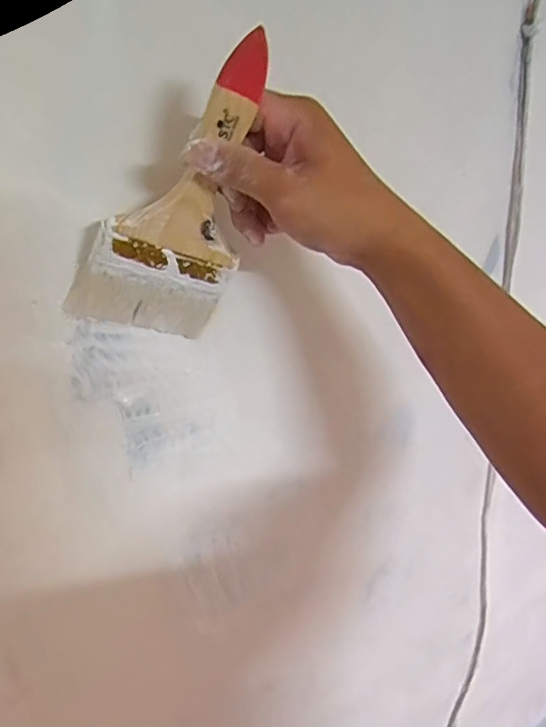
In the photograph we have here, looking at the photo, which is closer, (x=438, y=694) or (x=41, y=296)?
(x=41, y=296)

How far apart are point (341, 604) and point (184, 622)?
0.201 meters

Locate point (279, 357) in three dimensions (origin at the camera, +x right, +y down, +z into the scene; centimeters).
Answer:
(0.5, -0.5, 47.8)

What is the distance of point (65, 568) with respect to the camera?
0.448 meters

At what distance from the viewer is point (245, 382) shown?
0.469m

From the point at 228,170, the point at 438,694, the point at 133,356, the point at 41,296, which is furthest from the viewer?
the point at 438,694

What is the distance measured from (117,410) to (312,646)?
0.402 m

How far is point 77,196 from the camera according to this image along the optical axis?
1.174ft

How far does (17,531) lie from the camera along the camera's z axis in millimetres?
419

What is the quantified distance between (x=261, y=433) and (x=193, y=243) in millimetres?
195

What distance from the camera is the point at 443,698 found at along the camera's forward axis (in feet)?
2.819

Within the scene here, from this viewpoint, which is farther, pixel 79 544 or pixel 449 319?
pixel 79 544

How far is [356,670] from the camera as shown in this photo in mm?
722

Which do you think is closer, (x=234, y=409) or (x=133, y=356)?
(x=133, y=356)

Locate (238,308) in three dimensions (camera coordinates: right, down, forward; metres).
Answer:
(-0.026, -0.042, 0.439)

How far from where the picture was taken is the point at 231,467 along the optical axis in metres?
0.499

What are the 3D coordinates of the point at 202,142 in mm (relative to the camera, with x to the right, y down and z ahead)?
(-38, -121, 316)

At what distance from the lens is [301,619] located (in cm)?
62.1

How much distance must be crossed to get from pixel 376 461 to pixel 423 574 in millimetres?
202

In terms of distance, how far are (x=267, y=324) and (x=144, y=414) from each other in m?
0.118

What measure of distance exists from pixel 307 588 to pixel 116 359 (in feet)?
1.116

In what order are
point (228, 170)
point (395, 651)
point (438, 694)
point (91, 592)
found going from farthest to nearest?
point (438, 694)
point (395, 651)
point (91, 592)
point (228, 170)

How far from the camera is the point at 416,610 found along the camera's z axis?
28.72 inches
